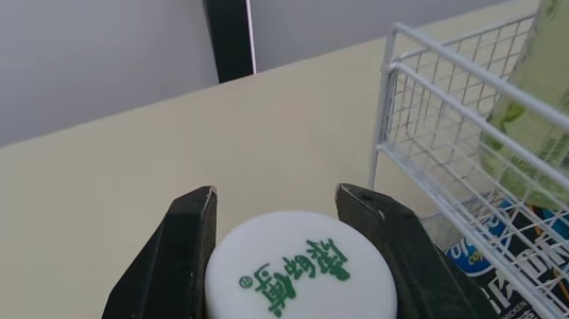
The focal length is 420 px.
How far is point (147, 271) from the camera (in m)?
0.067
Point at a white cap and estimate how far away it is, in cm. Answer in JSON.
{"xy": [299, 289], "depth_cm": 6.6}
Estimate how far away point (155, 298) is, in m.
0.061
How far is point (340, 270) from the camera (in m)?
0.068
